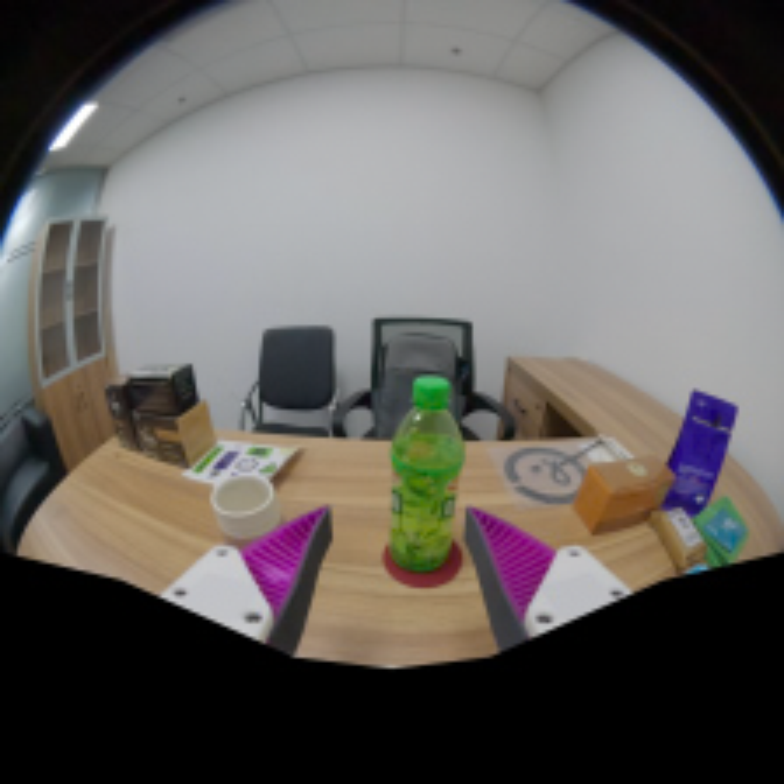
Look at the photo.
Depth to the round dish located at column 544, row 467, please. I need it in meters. 0.463 meters.
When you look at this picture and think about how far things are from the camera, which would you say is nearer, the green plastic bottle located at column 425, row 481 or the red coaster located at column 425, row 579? The green plastic bottle.
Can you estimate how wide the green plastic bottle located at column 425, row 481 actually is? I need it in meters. 0.051 meters.
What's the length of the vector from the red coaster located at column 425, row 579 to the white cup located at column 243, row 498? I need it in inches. 8.8 inches.
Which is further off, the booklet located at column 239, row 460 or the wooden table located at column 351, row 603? The booklet.
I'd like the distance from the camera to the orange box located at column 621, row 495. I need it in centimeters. 27.3 centimeters.
